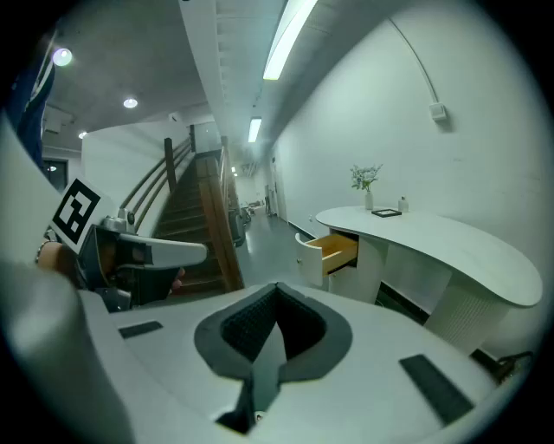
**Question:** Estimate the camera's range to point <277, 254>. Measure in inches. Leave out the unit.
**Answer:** 75.6

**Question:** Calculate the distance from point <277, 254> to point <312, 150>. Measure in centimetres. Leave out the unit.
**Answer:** 157.1

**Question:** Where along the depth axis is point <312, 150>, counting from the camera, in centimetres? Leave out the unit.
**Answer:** 163.2

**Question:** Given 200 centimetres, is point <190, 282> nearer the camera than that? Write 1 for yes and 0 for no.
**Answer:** 1

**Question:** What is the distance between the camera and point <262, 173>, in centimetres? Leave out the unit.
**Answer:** 442.1

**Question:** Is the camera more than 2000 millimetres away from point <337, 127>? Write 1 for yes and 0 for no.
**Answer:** 0

